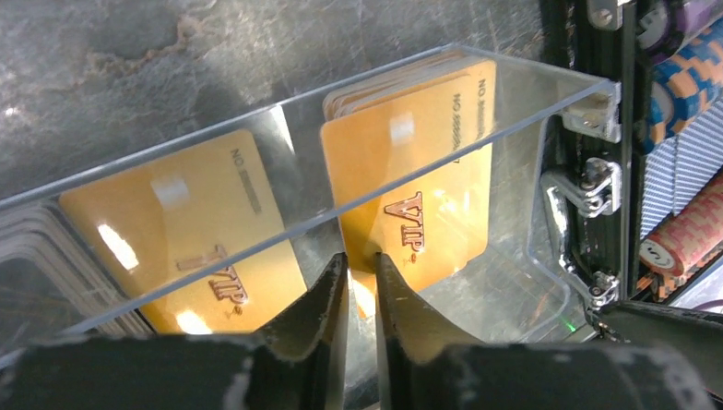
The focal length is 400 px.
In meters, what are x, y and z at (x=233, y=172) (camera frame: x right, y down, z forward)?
(-0.040, -0.010, 0.126)

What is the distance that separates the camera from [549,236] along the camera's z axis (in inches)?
9.69

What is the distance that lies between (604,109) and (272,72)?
0.387ft

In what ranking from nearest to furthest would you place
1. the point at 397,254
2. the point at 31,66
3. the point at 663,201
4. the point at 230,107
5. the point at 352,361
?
the point at 31,66 → the point at 230,107 → the point at 397,254 → the point at 352,361 → the point at 663,201

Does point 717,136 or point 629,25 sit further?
point 717,136

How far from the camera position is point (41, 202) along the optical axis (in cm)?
10.8

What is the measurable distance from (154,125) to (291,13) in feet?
0.166

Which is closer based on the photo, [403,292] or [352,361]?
[403,292]

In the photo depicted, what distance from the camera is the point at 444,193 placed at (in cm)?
14.6

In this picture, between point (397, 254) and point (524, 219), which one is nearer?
point (397, 254)

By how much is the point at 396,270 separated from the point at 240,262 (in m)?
0.058

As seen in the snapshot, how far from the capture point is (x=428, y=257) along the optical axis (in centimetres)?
15.9

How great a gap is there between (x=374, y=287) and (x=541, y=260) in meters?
0.151

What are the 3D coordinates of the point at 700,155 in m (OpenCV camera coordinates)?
(0.195, -0.028, 0.225)

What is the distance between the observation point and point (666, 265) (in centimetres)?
26.3

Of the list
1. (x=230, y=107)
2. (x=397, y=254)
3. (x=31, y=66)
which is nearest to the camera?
(x=31, y=66)

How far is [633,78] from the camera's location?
0.138m

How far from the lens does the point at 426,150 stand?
131 mm

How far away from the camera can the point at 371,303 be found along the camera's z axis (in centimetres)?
16.0

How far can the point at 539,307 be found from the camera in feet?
0.950

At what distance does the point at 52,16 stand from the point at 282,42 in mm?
55

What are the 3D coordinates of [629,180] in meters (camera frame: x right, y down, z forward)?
(0.117, -0.011, 0.172)
